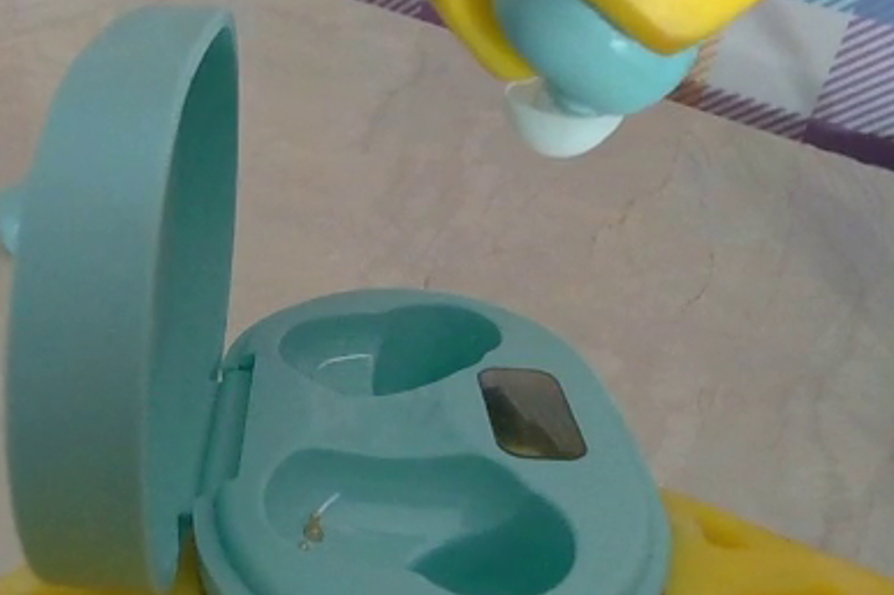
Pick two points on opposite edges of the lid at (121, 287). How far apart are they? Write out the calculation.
Physical span ≈ 4.1 cm
Endpoints: (93, 586), (147, 10)
Span in pixels = √((147 - 93)² + (586 - 10)²) = 579 px
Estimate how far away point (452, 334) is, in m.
0.105
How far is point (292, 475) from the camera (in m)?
0.076
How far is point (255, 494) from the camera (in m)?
0.071
